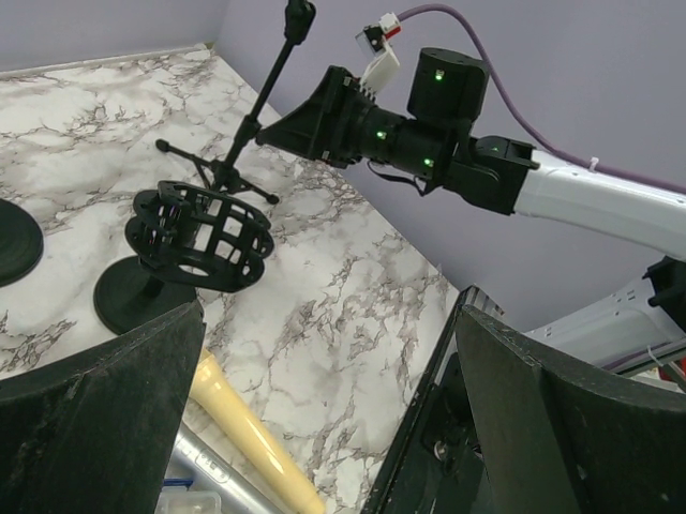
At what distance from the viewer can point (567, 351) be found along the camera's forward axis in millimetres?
500

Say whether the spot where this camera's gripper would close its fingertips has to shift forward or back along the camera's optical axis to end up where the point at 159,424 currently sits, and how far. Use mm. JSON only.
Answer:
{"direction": "back", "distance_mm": 34}

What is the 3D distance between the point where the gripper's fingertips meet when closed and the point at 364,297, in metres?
0.548

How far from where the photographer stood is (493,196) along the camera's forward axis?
1.354ft

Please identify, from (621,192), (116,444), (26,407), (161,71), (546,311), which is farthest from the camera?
(546,311)

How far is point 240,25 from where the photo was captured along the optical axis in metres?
0.831

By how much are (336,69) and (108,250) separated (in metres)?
0.332

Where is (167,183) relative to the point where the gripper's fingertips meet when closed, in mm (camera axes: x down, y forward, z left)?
(-75, 151, 122)

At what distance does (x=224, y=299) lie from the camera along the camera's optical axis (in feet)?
1.786

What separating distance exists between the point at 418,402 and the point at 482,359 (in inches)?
21.60

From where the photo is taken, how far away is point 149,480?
10.9 cm

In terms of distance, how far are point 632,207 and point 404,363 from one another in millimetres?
389

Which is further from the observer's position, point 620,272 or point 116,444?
point 620,272

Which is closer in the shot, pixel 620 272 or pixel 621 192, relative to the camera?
pixel 621 192

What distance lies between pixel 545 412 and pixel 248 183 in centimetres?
58.8

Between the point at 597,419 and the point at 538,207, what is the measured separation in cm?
38.8

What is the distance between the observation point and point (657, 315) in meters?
0.429

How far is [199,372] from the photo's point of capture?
429 mm

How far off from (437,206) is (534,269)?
0.735 ft

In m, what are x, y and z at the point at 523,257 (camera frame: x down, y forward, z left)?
(-0.009, 0.813, -0.346)

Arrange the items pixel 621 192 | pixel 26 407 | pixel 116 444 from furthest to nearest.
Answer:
pixel 621 192, pixel 116 444, pixel 26 407

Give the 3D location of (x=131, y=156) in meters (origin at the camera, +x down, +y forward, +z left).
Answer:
(-0.148, 0.584, 0.301)

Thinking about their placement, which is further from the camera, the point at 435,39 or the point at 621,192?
the point at 435,39

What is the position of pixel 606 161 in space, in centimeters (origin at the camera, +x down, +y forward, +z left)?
(-16.3, 66.9, -41.9)

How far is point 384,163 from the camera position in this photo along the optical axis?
437 mm

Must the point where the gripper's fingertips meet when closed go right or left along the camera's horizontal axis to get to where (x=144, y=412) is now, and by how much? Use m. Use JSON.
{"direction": "left", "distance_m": 0.045}

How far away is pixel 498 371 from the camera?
0.107 m
